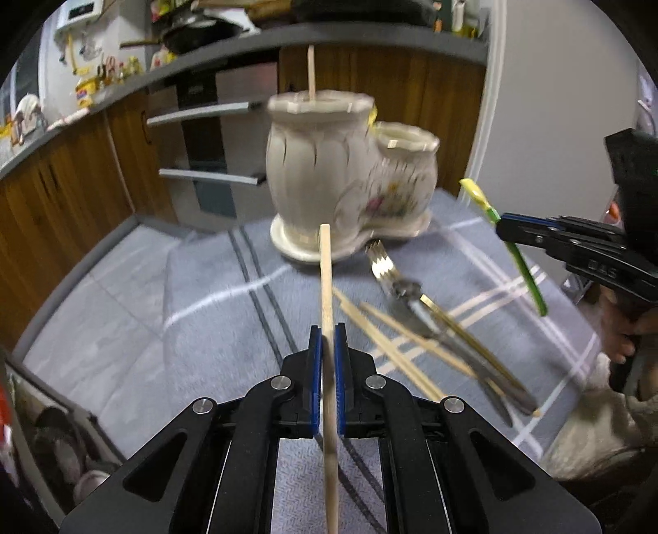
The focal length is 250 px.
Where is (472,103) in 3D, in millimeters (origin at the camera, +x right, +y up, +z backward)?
(273, 320, -344)

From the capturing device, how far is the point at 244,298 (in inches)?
8.63

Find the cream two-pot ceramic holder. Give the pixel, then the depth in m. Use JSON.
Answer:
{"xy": [329, 173], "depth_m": 0.174}

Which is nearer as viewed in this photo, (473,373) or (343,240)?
(473,373)

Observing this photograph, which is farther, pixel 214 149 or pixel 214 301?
pixel 214 149

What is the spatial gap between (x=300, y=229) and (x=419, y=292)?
4.98 inches

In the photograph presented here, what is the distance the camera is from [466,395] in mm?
157

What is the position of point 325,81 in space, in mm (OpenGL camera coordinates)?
(-7, 405, -427)

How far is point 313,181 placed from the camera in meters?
0.18

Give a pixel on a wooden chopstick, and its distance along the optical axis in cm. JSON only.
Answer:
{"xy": [326, 279], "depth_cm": 15.0}

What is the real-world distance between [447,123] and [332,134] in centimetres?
38.6

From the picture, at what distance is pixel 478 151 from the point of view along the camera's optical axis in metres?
0.33

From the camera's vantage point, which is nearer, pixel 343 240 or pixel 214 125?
pixel 343 240

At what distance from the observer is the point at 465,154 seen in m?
0.42

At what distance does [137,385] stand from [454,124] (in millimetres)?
1105

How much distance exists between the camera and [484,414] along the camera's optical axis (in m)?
0.14

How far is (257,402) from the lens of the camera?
0.215ft

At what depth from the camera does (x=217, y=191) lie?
2.535 ft

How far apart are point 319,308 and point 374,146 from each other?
147 mm
